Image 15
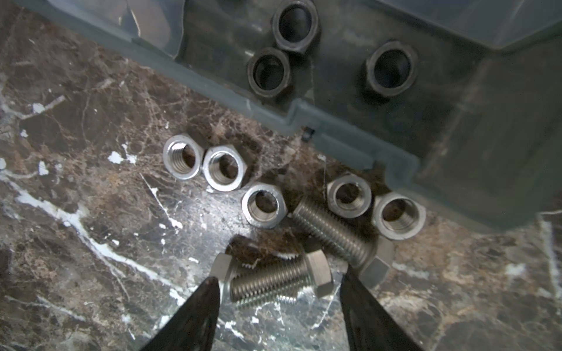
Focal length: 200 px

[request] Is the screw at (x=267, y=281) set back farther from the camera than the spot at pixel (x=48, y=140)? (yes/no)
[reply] no
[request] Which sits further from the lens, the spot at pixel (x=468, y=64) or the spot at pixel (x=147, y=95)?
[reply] the spot at pixel (x=147, y=95)
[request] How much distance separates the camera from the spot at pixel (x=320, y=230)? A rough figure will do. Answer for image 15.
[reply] approx. 99 mm
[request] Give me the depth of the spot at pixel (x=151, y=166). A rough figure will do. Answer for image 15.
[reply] approx. 126 mm
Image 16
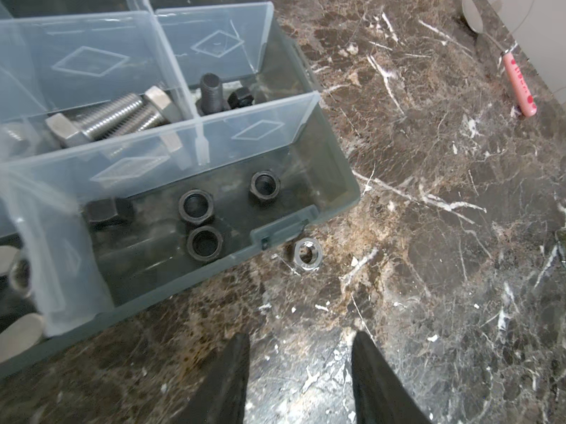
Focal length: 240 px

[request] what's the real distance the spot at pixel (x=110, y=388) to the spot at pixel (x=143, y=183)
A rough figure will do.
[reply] approx. 104 mm
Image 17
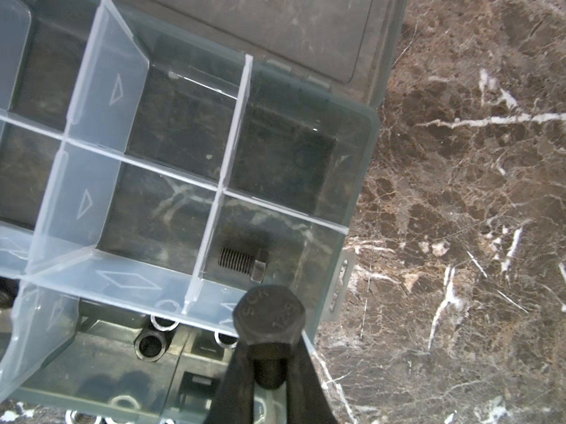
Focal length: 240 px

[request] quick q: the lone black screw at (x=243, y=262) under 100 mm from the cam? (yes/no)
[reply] no
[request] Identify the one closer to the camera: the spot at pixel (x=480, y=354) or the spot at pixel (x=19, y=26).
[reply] the spot at pixel (x=19, y=26)
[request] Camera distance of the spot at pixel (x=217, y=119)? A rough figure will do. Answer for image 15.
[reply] approx. 114 mm
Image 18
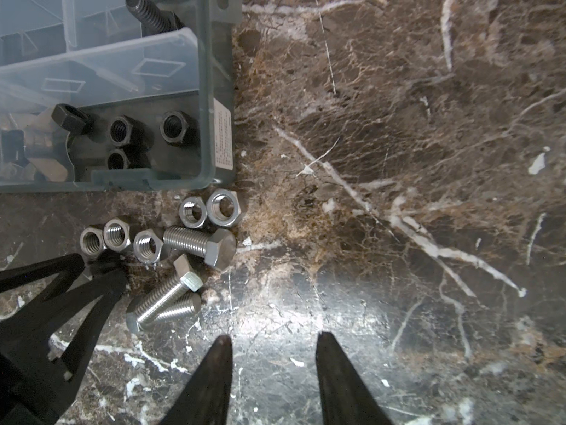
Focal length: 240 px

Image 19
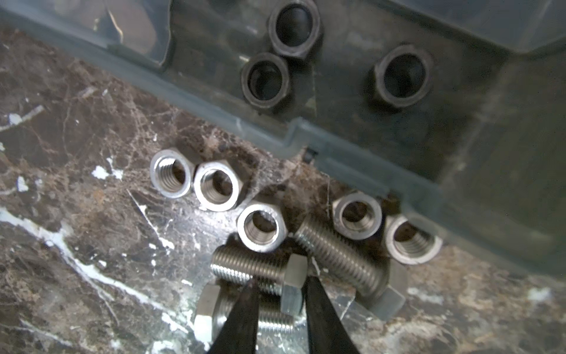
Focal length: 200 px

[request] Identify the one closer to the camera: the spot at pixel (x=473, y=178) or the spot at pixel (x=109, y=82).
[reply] the spot at pixel (x=473, y=178)
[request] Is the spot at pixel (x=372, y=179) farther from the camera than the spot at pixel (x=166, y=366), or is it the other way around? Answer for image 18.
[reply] the spot at pixel (x=166, y=366)
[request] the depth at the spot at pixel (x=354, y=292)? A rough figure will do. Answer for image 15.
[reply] approx. 81 mm
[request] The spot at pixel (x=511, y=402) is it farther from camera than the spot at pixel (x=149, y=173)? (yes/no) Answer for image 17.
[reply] yes
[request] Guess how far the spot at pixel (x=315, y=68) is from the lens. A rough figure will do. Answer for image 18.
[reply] approx. 154 mm
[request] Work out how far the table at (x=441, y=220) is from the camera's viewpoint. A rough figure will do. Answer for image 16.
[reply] approx. 215 mm
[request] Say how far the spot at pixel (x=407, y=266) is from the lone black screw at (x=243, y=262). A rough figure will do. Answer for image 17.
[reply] approx. 137 mm
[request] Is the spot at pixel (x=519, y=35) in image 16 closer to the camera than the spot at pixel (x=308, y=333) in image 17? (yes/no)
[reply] no
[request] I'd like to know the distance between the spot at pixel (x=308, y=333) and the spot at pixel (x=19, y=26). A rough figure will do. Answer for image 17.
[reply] approx. 245 mm
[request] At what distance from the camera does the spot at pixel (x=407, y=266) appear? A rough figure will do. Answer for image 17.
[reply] approx. 205 mm
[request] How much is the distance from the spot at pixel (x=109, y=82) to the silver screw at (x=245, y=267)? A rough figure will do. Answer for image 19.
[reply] approx. 120 mm
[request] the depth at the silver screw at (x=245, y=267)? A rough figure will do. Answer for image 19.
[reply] approx. 102 mm
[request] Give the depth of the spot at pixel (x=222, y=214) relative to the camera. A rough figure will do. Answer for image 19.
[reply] approx. 112 mm
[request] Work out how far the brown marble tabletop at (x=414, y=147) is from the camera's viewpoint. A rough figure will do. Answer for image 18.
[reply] approx. 146 mm
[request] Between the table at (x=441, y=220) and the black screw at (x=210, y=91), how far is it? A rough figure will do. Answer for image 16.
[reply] approx. 219 mm
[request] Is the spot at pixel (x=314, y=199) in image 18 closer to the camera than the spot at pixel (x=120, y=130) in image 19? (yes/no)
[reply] no
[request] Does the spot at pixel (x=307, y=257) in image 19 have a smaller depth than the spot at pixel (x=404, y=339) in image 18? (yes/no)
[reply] yes
